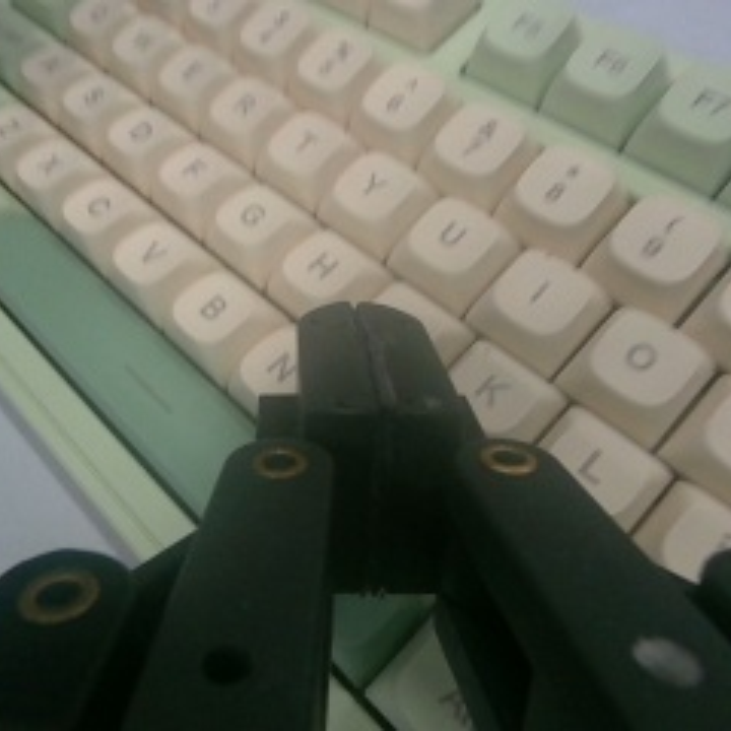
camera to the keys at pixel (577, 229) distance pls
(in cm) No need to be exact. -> Approximately 11 centimetres
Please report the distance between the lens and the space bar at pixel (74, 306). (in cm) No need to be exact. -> Approximately 13 centimetres
